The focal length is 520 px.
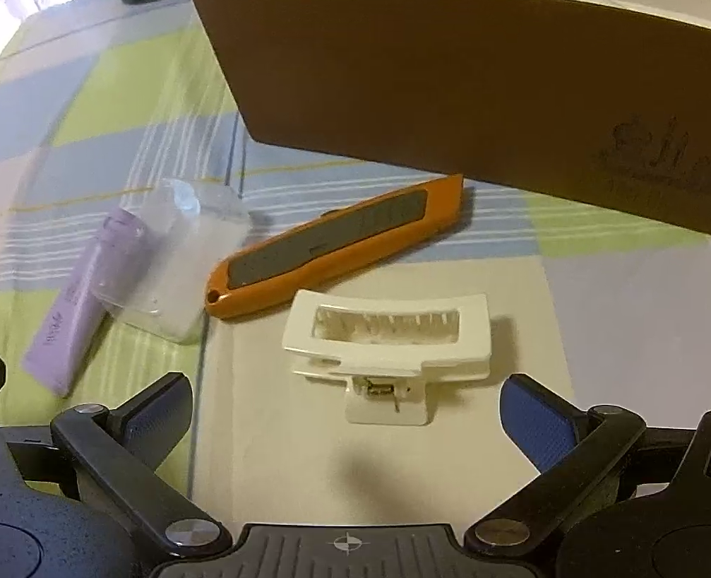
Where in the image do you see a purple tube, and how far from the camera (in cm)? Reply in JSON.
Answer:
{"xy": [87, 298], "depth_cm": 26.5}

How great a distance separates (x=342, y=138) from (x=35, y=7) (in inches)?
63.19

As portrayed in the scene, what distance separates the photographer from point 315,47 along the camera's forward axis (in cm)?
24.3

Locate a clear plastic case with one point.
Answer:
[178,258]

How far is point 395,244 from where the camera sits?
25.9 cm

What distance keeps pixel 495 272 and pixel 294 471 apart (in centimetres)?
13.2

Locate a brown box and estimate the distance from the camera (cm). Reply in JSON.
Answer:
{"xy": [526, 96], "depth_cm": 21.9}

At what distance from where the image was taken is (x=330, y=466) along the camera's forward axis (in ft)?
0.706

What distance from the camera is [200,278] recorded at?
11.11 inches

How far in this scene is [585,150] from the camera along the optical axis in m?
0.231

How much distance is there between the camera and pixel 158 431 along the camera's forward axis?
0.354 feet

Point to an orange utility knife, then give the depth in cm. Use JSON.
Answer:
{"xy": [335, 256], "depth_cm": 25.4}

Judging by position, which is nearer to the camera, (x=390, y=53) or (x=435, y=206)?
(x=390, y=53)

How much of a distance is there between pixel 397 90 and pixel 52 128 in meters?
0.326

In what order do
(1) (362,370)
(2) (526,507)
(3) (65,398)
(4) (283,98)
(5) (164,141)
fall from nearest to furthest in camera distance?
(2) (526,507)
(1) (362,370)
(3) (65,398)
(4) (283,98)
(5) (164,141)

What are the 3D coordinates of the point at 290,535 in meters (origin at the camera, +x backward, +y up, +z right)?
(-0.059, -0.030, -0.008)

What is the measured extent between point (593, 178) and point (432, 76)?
0.315ft

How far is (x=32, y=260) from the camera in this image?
1.025 ft

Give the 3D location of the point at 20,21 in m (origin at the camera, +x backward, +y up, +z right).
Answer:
(-1.312, 0.857, -1.100)

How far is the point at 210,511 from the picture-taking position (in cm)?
21.1
